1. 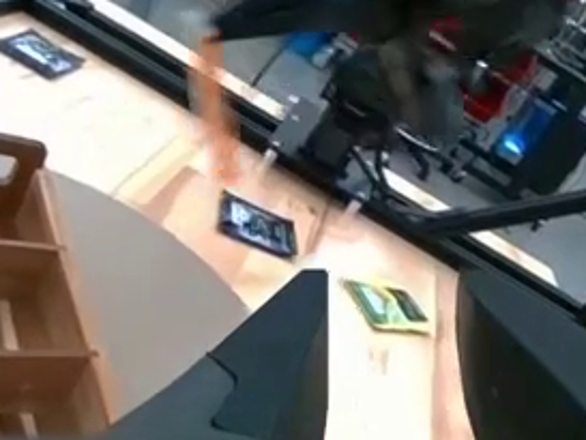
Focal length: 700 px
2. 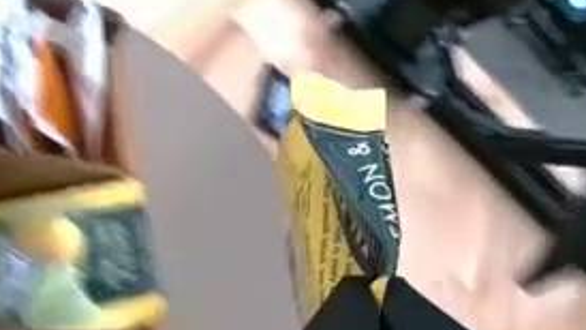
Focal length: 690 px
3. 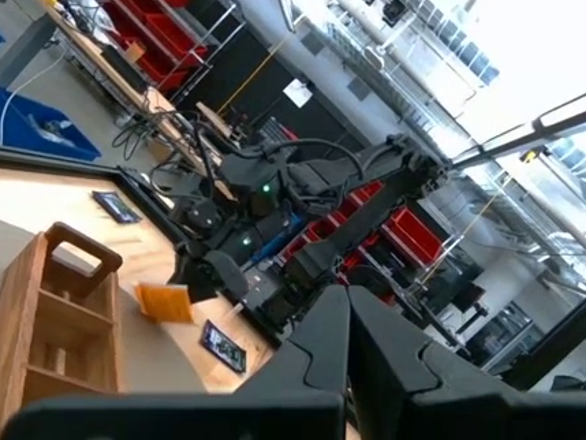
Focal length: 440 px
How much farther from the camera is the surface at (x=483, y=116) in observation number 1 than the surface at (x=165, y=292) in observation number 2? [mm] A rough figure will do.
3604 mm
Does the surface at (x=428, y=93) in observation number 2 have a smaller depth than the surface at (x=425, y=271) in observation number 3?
yes
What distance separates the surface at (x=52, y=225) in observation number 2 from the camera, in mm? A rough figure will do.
281 mm
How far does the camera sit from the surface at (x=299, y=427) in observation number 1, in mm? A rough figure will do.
77 mm
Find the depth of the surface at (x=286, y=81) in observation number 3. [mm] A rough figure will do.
4431 mm
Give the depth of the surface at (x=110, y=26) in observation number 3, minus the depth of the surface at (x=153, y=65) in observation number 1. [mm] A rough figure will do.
1844 mm
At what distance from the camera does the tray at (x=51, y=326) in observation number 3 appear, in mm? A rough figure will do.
340 mm
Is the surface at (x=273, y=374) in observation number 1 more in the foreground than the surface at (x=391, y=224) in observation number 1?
yes
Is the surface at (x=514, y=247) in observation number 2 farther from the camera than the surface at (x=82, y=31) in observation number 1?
no
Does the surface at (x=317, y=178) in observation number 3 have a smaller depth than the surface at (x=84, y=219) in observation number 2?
no
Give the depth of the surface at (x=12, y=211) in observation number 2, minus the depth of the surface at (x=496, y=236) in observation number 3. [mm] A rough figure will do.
-3916 mm
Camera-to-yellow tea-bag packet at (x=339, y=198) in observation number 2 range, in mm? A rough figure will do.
120 mm
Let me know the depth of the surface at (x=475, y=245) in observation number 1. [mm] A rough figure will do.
800 mm
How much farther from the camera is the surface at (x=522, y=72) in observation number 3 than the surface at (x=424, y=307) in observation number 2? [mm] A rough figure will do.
3528 mm
